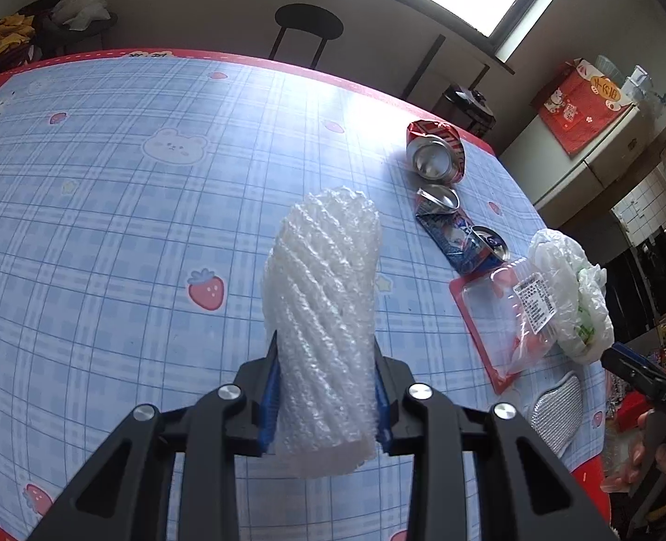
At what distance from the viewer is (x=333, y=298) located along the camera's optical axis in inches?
3.70

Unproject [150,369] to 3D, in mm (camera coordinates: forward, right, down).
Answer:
(137, -108, 59)

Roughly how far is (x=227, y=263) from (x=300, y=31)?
1.180 metres

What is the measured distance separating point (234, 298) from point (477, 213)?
32.7 centimetres

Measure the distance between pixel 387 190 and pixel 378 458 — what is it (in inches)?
9.91

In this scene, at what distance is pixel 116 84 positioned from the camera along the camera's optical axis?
23.2 cm

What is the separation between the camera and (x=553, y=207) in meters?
1.290

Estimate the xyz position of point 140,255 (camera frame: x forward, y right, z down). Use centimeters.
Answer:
(16.6, -13.2, -1.1)

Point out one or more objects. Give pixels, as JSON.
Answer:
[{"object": "white foam-net sleeve", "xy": [323, 315]}]

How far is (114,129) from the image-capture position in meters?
0.202

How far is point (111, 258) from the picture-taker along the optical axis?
155mm

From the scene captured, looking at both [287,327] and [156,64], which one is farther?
[156,64]

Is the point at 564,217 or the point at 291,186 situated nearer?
the point at 291,186

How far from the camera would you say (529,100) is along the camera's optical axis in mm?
1236

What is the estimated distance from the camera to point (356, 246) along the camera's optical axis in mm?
110

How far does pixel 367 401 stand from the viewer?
0.078m

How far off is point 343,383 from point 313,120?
0.321 m

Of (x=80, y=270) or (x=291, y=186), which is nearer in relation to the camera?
(x=80, y=270)
